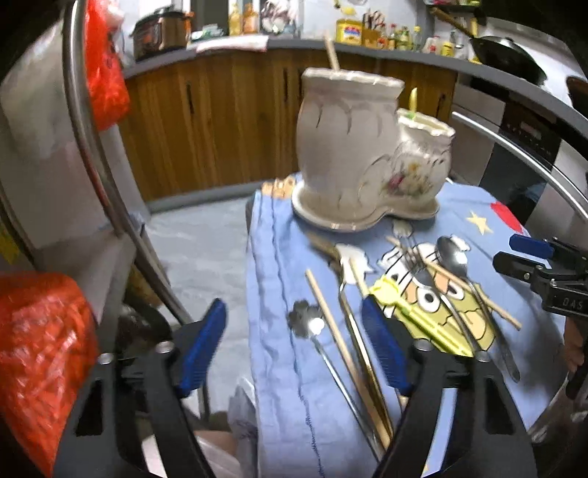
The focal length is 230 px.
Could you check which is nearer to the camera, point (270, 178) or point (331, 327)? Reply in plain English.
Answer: For point (270, 178) versus point (331, 327), closer to the camera is point (331, 327).
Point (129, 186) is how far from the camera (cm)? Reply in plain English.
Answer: The picture puts point (129, 186) at a depth of 83.0 cm.
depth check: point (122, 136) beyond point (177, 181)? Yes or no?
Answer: no
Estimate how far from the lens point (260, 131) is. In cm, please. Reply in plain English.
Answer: Relative to the camera, point (260, 131) sits at a depth of 91.5 cm.
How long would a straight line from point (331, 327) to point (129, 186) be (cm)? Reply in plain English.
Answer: The segment joining point (331, 327) and point (129, 186) has a length of 109.8 cm.
